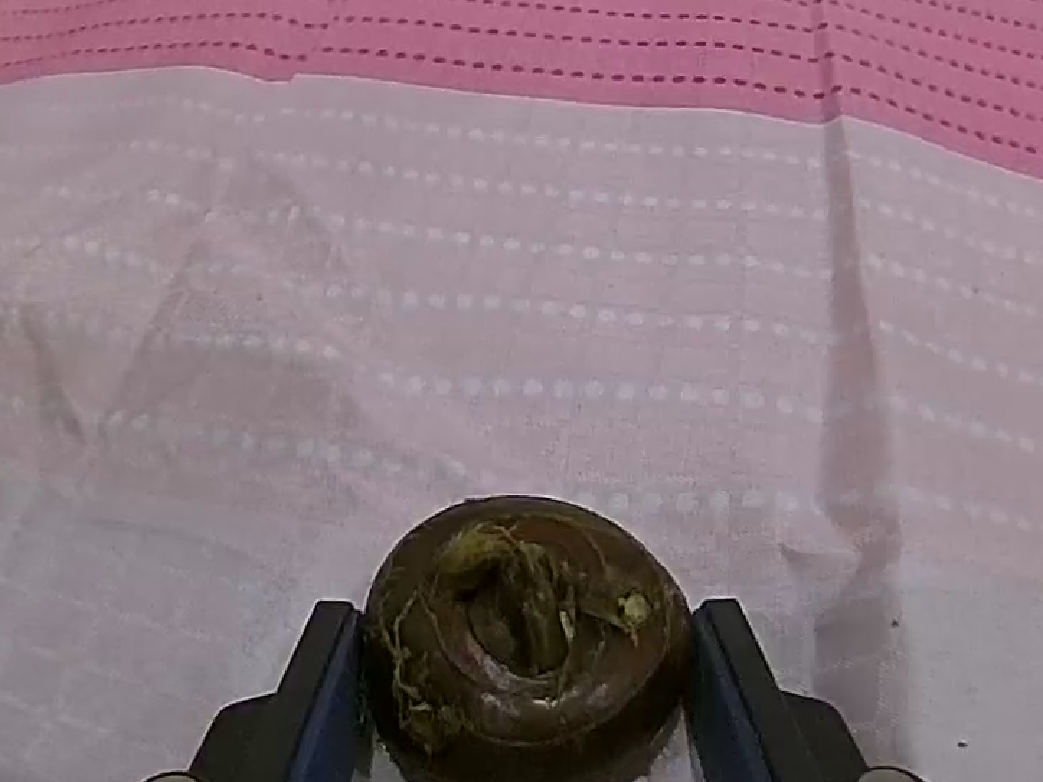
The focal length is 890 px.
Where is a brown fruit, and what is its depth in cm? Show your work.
Position in the image: (526, 670)
Opposite edges: (365, 645), (690, 645)
Size in the image = 690 - 365 = 325 px
Actual size ~ 4.0 cm
Distance from the camera = focal length * actual size / size in the image = 890 * 4.0 / 325 = 11.0 cm
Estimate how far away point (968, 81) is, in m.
0.227
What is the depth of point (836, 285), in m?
0.171
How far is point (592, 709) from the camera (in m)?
0.099
